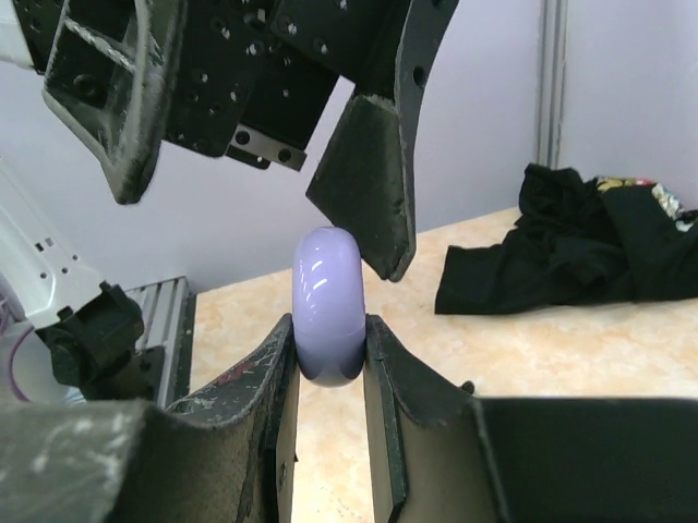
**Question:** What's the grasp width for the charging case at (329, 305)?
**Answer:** Maybe 2.0 centimetres.

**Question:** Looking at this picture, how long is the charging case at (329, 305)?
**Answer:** That's around 4.7 centimetres.

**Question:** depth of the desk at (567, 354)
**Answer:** That's 46.6 centimetres.

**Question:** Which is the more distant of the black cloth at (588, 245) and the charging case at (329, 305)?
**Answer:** The black cloth, it's more distant.

